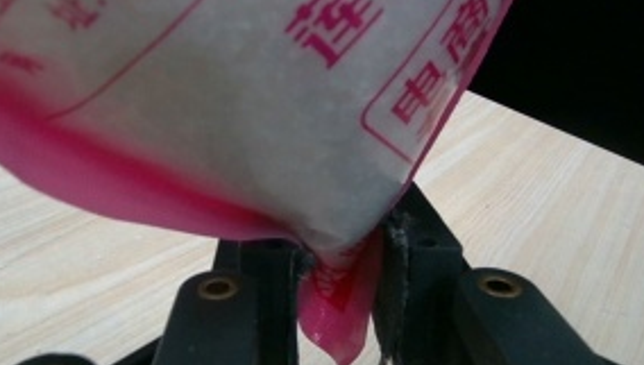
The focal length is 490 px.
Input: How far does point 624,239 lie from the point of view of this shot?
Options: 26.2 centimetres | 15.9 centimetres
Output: 26.2 centimetres
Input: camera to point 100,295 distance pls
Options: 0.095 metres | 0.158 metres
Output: 0.158 metres
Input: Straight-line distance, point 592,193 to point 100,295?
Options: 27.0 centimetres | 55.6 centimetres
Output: 27.0 centimetres
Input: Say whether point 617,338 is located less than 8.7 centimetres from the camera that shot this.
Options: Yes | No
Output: No
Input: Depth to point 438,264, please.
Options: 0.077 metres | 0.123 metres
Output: 0.077 metres
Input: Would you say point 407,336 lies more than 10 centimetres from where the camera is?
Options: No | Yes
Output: No
